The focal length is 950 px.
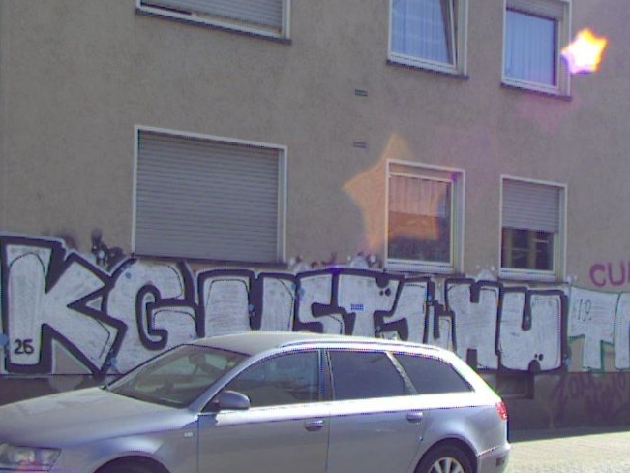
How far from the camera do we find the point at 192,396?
666 cm

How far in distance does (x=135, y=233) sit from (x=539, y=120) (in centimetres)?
692

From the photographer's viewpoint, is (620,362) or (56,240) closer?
(56,240)

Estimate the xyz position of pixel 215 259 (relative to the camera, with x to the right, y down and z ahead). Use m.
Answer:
(-1.25, 0.27, 11.71)

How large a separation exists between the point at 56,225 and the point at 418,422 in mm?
4977

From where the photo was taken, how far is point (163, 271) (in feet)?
37.0

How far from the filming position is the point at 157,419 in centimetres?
639

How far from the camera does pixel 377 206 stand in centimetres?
1612

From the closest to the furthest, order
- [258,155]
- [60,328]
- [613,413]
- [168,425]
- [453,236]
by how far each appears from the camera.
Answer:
[168,425] < [60,328] < [258,155] < [453,236] < [613,413]

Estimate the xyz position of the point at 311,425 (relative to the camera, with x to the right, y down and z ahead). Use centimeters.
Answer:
(-4, 137, 707)

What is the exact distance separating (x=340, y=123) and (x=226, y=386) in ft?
21.8

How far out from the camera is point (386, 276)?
1319 cm

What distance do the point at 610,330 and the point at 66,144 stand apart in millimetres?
9339

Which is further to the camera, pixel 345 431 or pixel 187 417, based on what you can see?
pixel 345 431

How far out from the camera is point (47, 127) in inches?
418

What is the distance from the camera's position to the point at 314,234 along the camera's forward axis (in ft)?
41.1

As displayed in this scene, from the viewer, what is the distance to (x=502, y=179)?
47.8 ft

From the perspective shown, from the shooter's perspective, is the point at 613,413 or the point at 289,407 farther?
the point at 613,413

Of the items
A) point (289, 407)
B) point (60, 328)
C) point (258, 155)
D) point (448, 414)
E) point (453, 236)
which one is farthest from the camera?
point (453, 236)

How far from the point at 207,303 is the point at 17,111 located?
3.09 meters

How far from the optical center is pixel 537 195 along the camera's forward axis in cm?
1500

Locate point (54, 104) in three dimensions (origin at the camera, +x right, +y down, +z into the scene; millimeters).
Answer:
(-2928, -1417, 10670)

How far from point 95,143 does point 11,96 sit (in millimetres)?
1064
